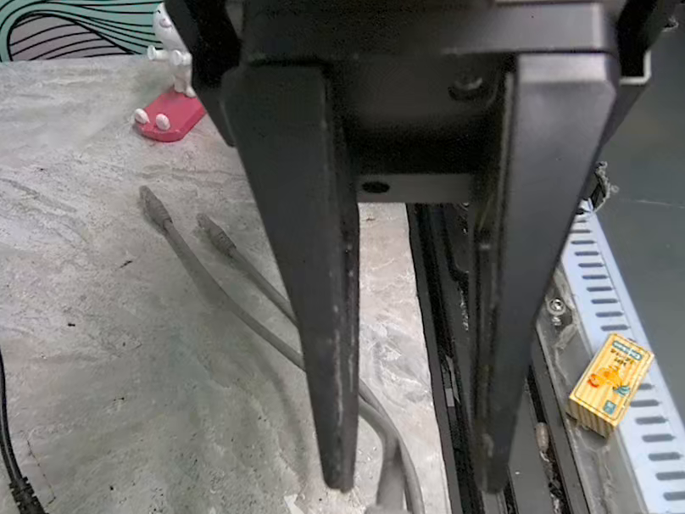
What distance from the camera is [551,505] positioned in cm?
29.7

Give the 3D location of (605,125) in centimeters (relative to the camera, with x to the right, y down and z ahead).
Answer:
(4.8, -2.2, 10.3)

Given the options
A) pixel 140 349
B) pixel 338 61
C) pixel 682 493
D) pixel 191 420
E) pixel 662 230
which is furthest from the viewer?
pixel 662 230

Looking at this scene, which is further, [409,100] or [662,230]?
[662,230]

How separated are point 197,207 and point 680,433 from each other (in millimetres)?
382

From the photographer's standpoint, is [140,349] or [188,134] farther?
[188,134]

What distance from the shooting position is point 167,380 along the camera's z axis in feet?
1.210

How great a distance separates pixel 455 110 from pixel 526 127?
0.025 metres

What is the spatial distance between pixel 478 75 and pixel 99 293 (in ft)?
1.229

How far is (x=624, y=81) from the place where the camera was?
123 millimetres

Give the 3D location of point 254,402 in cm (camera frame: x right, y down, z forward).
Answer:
(-5.4, 8.6, 35.4)

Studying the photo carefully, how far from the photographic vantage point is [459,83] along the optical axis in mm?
117

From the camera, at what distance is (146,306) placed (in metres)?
0.413

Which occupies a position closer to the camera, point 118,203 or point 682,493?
point 682,493

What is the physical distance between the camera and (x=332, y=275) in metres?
0.113

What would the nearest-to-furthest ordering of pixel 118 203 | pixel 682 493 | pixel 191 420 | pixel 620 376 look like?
pixel 682 493 → pixel 620 376 → pixel 191 420 → pixel 118 203

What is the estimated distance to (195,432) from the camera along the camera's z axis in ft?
1.126

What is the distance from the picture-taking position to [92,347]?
1.284ft

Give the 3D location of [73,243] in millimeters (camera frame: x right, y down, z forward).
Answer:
(-208, -7, 461)

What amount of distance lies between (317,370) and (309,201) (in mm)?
32

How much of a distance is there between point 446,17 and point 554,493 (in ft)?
0.903

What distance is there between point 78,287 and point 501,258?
391 millimetres

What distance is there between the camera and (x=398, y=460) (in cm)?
31.7
